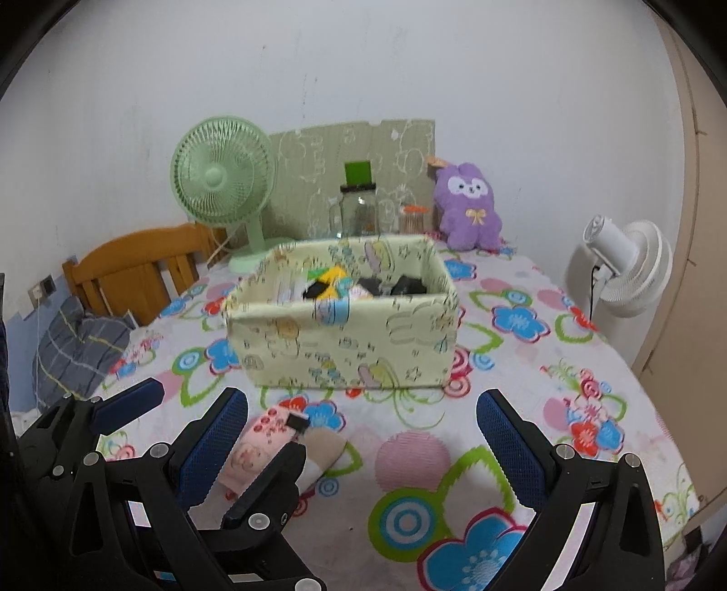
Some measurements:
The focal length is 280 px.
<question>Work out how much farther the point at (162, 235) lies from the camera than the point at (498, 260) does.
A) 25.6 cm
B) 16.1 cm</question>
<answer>B)</answer>
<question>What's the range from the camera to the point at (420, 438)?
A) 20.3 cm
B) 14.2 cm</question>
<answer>A)</answer>
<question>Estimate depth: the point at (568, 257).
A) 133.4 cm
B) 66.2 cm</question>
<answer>B)</answer>
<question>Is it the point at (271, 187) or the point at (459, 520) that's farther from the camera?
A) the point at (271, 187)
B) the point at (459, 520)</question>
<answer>A)</answer>
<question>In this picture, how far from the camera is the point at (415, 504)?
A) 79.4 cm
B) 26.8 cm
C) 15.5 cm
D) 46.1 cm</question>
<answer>C)</answer>
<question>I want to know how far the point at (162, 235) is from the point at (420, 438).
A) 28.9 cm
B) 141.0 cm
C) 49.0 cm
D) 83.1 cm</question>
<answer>D)</answer>
